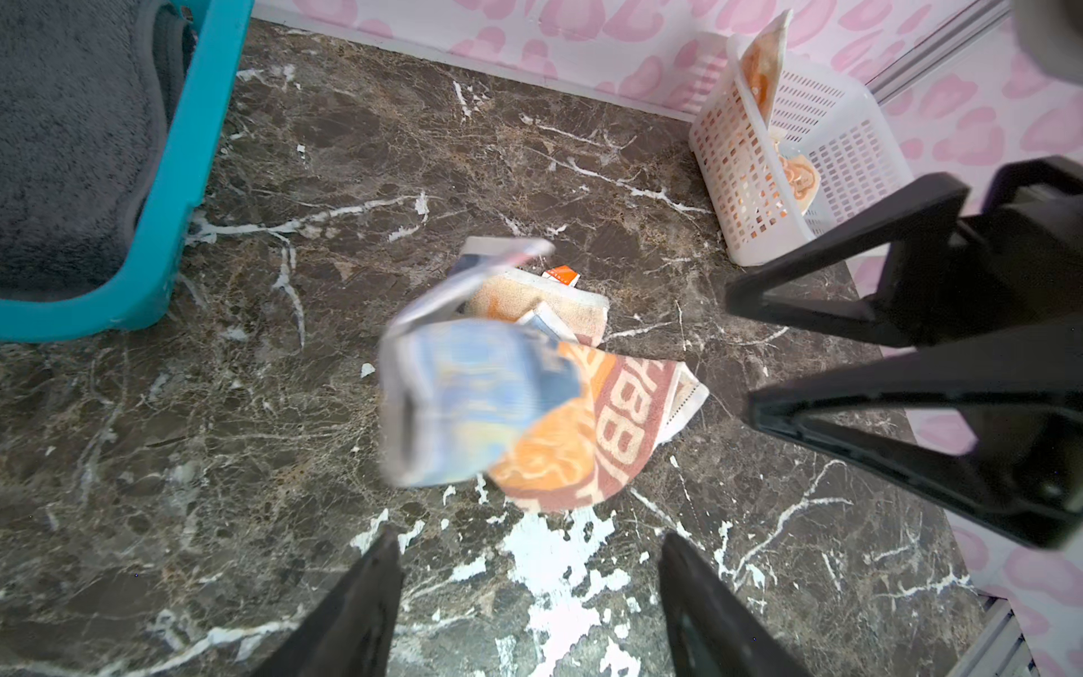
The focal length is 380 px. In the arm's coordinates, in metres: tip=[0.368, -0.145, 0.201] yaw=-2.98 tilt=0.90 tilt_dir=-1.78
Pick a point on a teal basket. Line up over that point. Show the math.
Teal basket: at (175, 193)
Going straight down, the gripper lands at: (406, 515)
Error right in the picture ≈ -0.123 m
Error up in the picture ≈ 0.125 m
Picture right, in the arm's axes = (cos(yaw), sin(yaw)) = (cos(-2.98), sin(-2.98)) = (-0.987, -0.161)
Picture up, in the arm's axes = (-sin(yaw), cos(yaw)) = (0.161, -0.987)
Move = error right × picture right + error up × picture up = -0.123 × (-0.987, -0.161) + 0.125 × (0.161, -0.987) = (0.142, -0.104) m
New position = tip + move = (0.368, -0.145) + (0.142, -0.104) = (0.510, -0.249) m
Length of the move = √(0.142² + (-0.104)²) = 0.176 m
Lined up to begin with (within 0.02 m)? 0.176 ≥ 0.02, so no
